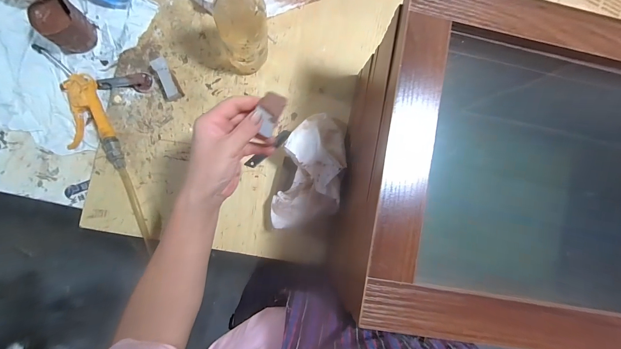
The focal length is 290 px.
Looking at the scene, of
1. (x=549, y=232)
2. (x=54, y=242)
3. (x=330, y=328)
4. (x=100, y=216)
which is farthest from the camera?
(x=54, y=242)

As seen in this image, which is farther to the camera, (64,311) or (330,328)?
(64,311)

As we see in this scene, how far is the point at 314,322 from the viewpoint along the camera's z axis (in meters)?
0.274

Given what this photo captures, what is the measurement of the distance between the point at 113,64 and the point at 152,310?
428mm

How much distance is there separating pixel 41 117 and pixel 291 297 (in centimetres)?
53.4

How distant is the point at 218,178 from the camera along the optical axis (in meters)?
0.324

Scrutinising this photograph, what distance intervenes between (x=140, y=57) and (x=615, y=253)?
84.8cm

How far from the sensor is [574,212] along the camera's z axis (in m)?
0.526

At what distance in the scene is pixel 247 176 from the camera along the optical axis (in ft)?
1.684

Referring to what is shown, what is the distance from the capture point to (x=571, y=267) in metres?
0.516

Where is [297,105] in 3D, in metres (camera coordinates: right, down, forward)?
(-0.023, -0.128, 0.535)

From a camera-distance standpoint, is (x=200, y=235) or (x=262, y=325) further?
(x=200, y=235)

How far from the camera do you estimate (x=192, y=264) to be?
341mm

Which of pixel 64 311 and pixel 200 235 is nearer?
pixel 200 235

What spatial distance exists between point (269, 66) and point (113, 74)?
27.6 cm

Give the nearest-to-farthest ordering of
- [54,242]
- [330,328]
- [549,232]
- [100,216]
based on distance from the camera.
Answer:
[330,328] < [100,216] < [549,232] < [54,242]

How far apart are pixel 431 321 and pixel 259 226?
31.9 centimetres

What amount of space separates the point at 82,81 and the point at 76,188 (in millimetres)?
181

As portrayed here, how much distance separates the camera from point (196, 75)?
516 millimetres

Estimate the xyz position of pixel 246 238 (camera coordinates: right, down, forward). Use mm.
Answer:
(-114, 113, 509)

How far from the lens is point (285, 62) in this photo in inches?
20.97

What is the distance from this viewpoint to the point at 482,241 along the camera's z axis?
0.683 m

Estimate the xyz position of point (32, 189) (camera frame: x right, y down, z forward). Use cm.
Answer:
(-47.3, 2.6, 49.2)
